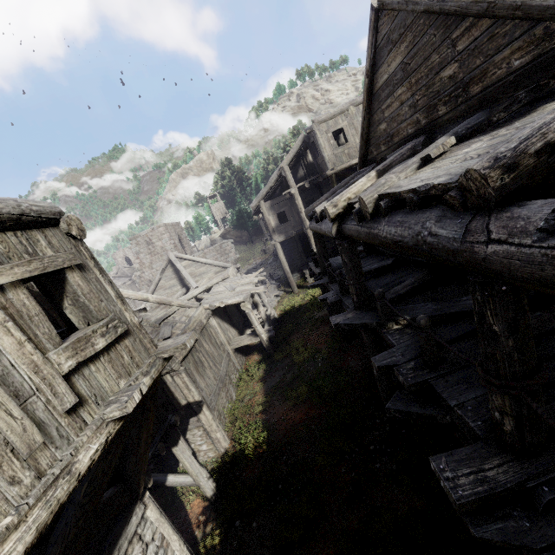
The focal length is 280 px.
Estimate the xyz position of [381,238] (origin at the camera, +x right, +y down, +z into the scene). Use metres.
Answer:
(1.57, -0.58, 4.18)

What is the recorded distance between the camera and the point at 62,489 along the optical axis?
8.82ft

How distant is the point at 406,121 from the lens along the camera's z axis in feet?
21.7

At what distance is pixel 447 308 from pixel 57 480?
5.93 metres

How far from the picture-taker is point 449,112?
520cm

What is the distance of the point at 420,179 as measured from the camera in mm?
3475

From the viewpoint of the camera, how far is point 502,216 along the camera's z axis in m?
2.13

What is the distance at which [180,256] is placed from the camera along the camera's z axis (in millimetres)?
23422

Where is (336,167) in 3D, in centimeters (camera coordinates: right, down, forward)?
(338, -632, 1600)

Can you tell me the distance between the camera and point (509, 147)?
7.29ft

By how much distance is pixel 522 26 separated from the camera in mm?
3469

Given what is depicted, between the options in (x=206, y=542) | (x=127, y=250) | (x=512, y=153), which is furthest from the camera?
(x=127, y=250)

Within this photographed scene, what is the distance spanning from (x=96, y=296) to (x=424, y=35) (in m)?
7.21

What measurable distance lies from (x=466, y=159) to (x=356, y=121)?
15.1m

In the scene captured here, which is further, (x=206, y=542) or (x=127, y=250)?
(x=127, y=250)

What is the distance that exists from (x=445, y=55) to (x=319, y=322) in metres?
12.5

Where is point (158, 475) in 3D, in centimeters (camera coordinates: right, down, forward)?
(-378, 628, 880)

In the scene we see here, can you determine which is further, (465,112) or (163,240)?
(163,240)

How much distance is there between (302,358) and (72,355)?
10.5 metres

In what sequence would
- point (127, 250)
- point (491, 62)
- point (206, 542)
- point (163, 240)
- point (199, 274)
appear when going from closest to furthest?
point (491, 62) < point (206, 542) < point (199, 274) < point (163, 240) < point (127, 250)

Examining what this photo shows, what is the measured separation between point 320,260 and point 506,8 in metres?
8.18

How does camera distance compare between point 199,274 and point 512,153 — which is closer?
point 512,153

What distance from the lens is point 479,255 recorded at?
7.32 feet
